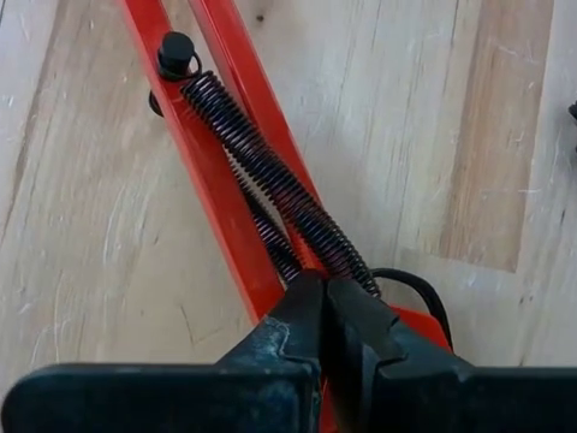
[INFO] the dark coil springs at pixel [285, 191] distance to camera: 0.09 meters.
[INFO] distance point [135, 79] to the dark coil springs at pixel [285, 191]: 0.07 meters.
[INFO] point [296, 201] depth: 0.09 meters.
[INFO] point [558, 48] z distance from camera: 0.14 meters.
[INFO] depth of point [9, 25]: 0.12 meters.
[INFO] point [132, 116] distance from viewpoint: 0.13 meters.
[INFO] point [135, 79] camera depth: 0.13 meters.
